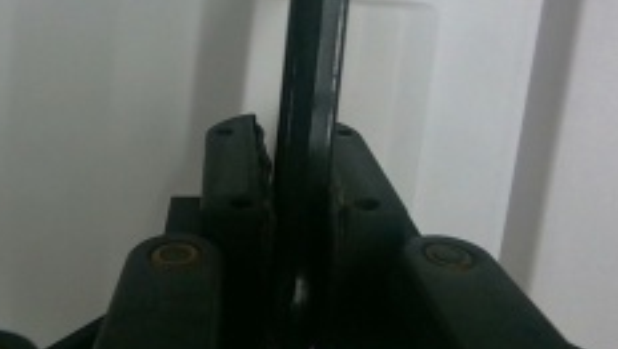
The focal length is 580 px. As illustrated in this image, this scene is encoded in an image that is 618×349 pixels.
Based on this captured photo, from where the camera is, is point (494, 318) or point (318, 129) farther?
point (318, 129)

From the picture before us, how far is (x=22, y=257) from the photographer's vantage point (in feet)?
0.88

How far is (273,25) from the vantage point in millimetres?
253

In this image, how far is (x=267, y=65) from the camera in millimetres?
256

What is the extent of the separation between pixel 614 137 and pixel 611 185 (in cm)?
2.1

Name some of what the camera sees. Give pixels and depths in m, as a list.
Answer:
- thin black handle (312, 54): 0.086 m

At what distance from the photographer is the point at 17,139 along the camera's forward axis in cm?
25.8

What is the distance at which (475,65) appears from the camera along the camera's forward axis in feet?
0.86

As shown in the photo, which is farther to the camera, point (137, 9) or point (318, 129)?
point (137, 9)

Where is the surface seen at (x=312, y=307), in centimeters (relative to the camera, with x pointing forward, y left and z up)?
(8.8, 0.0, -2.0)

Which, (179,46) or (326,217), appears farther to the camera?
(179,46)

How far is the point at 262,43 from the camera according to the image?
0.835ft

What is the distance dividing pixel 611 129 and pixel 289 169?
0.738 feet

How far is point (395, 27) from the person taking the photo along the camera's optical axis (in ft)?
0.84

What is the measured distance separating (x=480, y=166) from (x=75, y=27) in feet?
0.63

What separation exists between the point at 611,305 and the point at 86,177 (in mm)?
248

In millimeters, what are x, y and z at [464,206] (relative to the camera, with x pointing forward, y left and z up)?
(274, -69, -14)

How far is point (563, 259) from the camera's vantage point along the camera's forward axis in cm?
28.1
